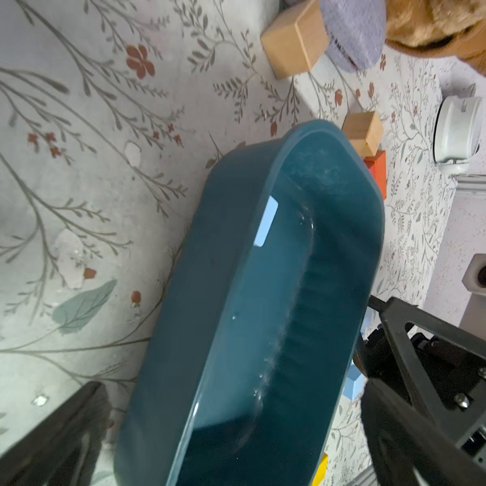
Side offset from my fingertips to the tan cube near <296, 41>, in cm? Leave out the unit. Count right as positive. +3.6
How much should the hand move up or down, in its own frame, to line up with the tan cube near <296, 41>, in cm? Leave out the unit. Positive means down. -11.6
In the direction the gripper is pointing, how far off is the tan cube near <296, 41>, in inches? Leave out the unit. 5.8
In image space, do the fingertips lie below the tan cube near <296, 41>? yes
